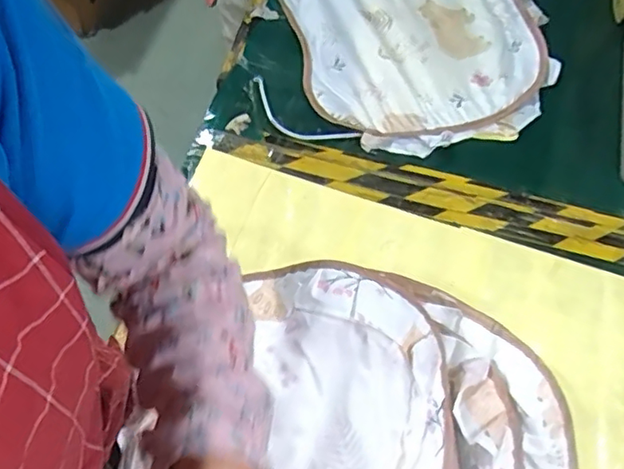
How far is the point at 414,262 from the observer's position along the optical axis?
0.71m

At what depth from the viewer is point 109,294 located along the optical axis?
0.36 m

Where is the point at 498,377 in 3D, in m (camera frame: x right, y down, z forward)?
(0.177, 0.138, 0.566)

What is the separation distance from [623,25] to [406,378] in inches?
26.41

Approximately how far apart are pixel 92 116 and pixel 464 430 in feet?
1.45

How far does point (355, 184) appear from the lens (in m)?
0.75

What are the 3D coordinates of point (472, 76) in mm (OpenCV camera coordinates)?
(234, -230, 894)

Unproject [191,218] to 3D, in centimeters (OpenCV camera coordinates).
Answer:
(-8.0, -1.1, 37.9)

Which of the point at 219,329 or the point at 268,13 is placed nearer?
the point at 219,329

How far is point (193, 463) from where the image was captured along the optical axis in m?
0.29

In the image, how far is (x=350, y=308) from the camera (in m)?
0.52

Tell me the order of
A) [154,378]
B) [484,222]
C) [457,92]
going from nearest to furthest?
1. [154,378]
2. [484,222]
3. [457,92]

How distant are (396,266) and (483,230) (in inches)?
4.82

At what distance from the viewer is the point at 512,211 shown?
754mm

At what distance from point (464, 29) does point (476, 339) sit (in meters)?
0.52

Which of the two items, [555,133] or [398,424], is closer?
[398,424]

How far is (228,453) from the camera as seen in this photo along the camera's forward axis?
0.29 metres

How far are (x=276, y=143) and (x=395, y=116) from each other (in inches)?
6.66

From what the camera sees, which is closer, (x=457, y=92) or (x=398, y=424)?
(x=398, y=424)

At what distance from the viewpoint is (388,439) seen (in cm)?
53.6

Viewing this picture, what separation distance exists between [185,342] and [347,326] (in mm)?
215

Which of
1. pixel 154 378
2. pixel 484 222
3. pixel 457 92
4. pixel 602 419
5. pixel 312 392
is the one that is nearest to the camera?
pixel 154 378

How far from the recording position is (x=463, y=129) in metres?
0.80
